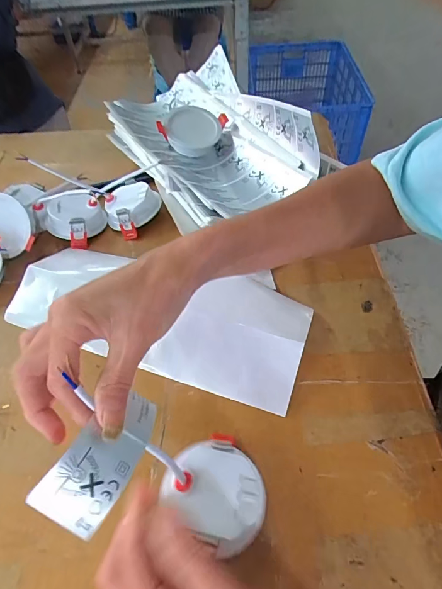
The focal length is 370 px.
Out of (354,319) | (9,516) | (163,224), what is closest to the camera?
(9,516)

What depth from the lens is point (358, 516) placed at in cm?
25.9

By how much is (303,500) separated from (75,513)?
158mm

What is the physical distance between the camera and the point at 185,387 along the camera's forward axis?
32.6 centimetres

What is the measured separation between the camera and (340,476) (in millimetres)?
276

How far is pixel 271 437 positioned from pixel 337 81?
8.112ft

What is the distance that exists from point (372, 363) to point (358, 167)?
0.17 metres

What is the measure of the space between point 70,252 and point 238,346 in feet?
0.80

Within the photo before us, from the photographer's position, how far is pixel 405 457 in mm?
280

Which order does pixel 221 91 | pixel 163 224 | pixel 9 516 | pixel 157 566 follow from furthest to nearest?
pixel 221 91 > pixel 163 224 > pixel 9 516 > pixel 157 566

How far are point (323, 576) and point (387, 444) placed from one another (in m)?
0.10

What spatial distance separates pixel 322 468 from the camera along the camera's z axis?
0.920ft

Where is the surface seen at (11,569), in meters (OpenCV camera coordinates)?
(-0.144, 0.188, 0.253)

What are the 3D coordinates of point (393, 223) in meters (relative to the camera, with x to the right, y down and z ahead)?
(0.151, -0.062, 0.322)

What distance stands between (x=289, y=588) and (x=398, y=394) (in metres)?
0.17

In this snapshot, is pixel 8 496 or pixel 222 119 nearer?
pixel 8 496

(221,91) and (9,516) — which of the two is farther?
(221,91)

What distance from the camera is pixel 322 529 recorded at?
256mm

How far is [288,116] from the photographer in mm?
408

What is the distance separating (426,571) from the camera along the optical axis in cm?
23.8

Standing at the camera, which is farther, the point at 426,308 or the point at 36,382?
the point at 426,308

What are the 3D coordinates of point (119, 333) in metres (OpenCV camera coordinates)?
(-0.059, 0.023, 0.218)

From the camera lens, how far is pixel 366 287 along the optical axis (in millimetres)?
384
